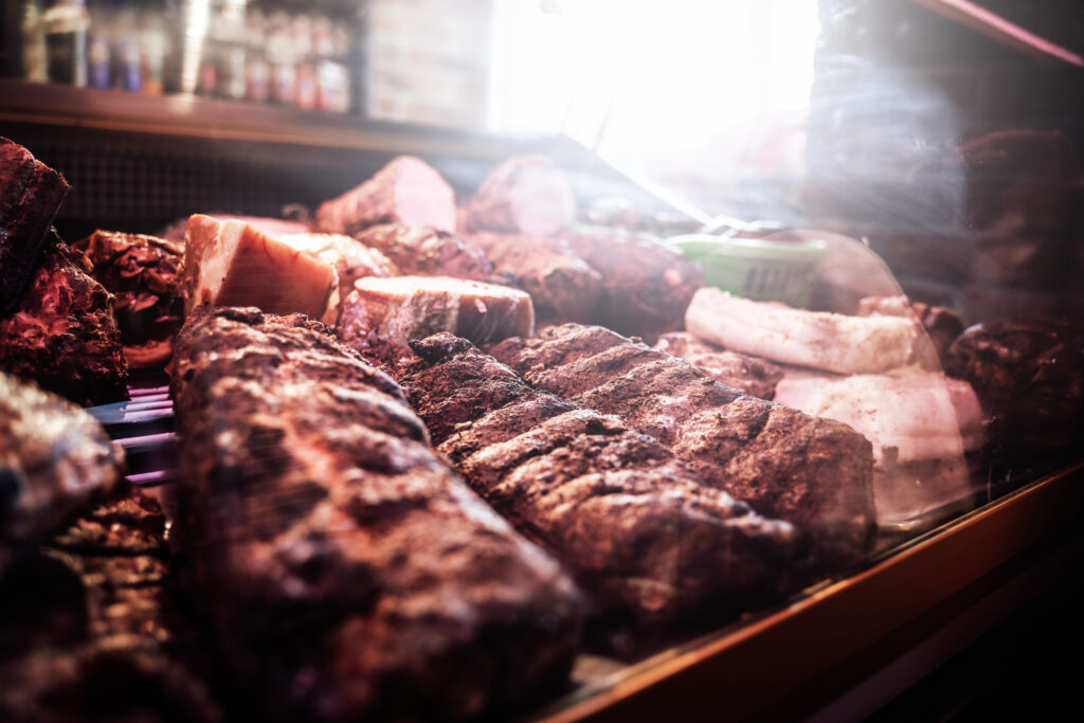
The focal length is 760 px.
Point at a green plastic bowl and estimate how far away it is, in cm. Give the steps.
Pixel: (756, 266)
Opposite edges: (667, 241), (812, 275)
Size in the image = sqrt((812 - 667)^2 + (275 - 241)^2) = 149 px
Actual size ≈ 14.0 cm
Distance from the camera = focal length * actual size / size in the image = 760 * 14.0 / 149 = 71.4 cm
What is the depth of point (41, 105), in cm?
63.1
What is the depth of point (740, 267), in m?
0.71
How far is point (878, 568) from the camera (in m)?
0.38
